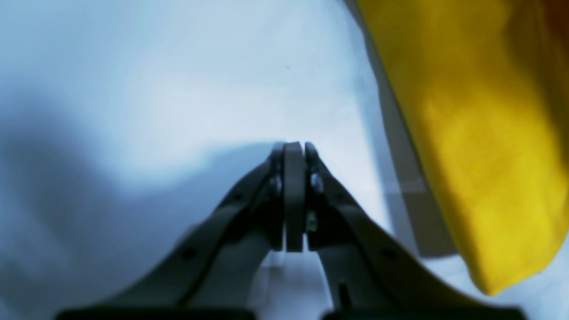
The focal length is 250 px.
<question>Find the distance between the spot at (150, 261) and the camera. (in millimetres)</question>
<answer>~121 millimetres.</answer>
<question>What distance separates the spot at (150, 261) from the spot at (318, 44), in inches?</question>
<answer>~5.0 inches.</answer>
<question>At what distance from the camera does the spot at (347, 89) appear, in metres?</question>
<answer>~0.112 metres.</answer>
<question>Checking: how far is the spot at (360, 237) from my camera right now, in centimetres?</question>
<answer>~6.5 centimetres.</answer>
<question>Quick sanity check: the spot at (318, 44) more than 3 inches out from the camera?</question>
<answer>Yes.</answer>
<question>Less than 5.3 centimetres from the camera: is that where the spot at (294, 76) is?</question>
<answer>No.</answer>
